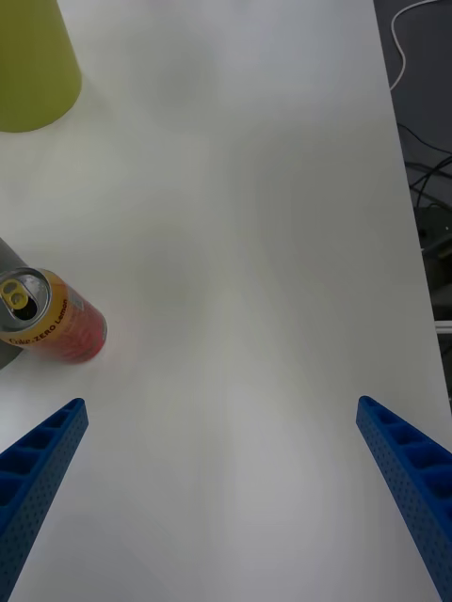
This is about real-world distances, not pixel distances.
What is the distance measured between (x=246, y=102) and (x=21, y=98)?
0.930 feet

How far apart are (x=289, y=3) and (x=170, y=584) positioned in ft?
2.497

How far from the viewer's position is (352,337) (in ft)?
1.306

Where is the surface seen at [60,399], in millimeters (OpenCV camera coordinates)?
(-168, 99, 376)

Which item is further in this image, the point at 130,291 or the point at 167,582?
the point at 130,291

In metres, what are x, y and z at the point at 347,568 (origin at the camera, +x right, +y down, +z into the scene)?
(0.111, 0.240, 0.330)

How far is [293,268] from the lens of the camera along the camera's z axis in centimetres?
42.3

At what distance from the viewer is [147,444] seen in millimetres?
362

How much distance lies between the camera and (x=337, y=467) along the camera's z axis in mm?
357

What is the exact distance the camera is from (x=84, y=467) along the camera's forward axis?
35.5 cm

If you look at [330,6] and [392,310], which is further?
[330,6]

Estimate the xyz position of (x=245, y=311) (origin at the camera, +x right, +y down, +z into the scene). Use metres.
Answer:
(0.023, 0.010, 0.406)

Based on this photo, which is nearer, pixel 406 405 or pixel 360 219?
pixel 406 405

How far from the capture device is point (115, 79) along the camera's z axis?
51.7 centimetres

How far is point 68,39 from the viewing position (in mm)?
470

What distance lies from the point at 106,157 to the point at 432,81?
151.0cm

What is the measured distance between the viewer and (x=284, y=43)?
534 mm

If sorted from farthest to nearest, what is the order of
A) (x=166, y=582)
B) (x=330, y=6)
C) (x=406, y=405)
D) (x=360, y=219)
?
(x=330, y=6)
(x=360, y=219)
(x=406, y=405)
(x=166, y=582)

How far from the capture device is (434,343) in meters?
0.399

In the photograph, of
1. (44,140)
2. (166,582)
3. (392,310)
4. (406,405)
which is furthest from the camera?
(44,140)

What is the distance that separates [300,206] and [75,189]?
0.280 meters

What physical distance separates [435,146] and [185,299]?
1.355 meters

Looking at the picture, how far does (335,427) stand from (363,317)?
0.122m
